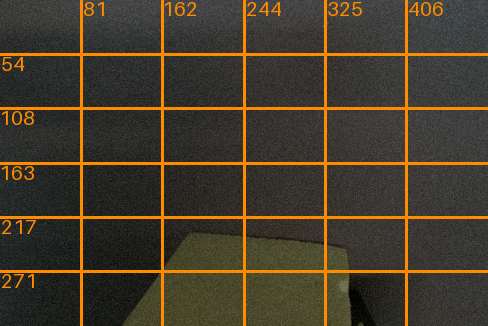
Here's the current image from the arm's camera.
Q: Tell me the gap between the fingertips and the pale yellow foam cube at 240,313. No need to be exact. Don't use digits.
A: sixty millimetres
